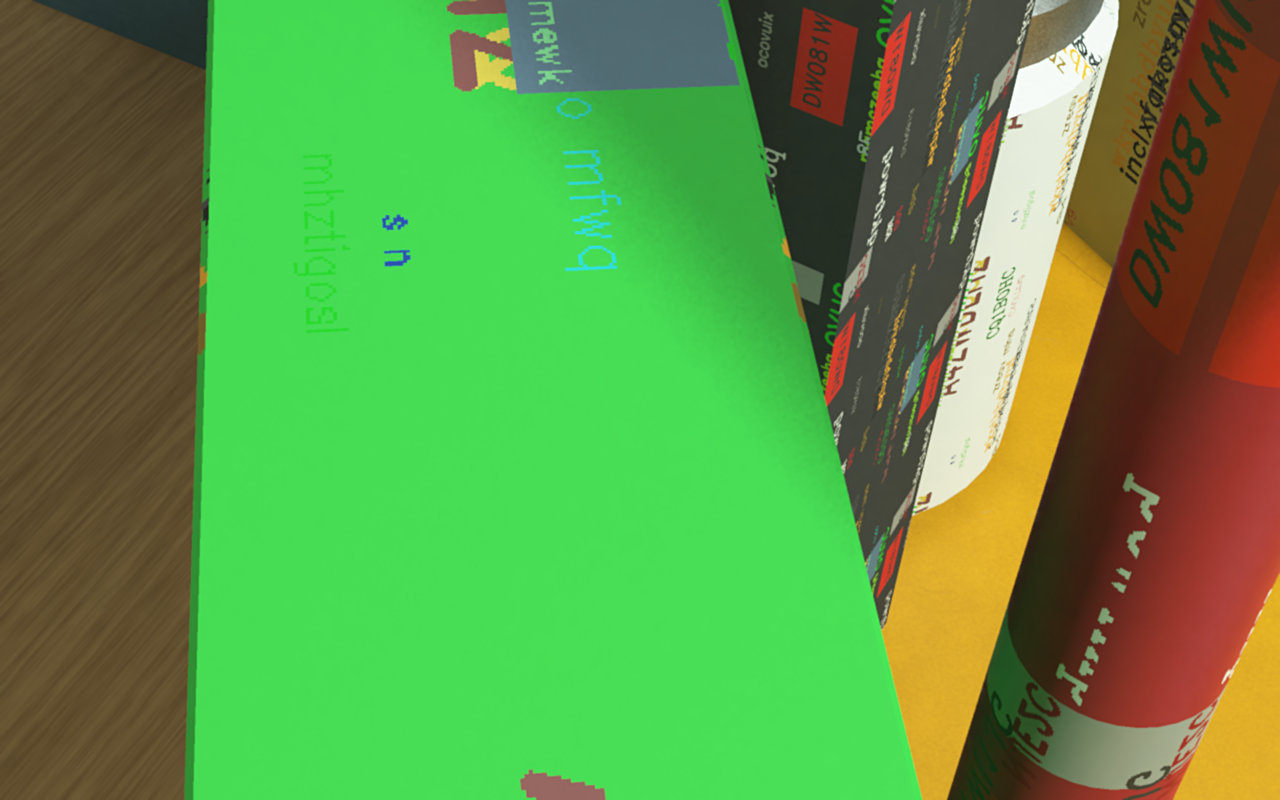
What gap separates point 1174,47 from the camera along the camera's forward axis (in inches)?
17.19

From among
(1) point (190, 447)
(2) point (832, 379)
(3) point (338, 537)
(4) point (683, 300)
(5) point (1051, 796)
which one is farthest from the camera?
(1) point (190, 447)

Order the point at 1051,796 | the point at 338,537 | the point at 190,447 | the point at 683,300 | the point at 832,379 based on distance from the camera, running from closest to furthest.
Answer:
the point at 338,537 → the point at 683,300 → the point at 1051,796 → the point at 832,379 → the point at 190,447

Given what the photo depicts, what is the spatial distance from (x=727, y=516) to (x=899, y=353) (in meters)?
0.137

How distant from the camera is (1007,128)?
1.133ft

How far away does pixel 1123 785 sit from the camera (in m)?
0.222

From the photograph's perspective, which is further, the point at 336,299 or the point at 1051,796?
the point at 1051,796

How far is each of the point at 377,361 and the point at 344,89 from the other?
40 mm

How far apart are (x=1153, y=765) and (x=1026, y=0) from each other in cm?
12.0

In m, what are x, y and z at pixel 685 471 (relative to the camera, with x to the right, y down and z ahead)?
(0.004, 0.006, 0.185)

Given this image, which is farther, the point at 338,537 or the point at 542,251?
the point at 542,251

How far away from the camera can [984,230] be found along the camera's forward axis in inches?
14.30

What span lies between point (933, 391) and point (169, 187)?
1.488m

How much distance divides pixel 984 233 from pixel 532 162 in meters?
0.169

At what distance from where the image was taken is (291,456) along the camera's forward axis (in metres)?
0.183

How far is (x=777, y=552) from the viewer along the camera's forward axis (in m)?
0.179

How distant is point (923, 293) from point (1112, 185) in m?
0.177

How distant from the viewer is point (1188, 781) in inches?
15.39

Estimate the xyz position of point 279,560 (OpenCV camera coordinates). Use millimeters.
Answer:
(-31, 14, 176)

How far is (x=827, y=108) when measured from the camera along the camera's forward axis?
24.6 cm

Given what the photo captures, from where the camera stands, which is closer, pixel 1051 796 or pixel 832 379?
pixel 1051 796

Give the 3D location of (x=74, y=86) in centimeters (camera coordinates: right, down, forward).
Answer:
(-51.1, -28.3, 183.9)

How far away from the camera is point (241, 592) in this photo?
17.3cm
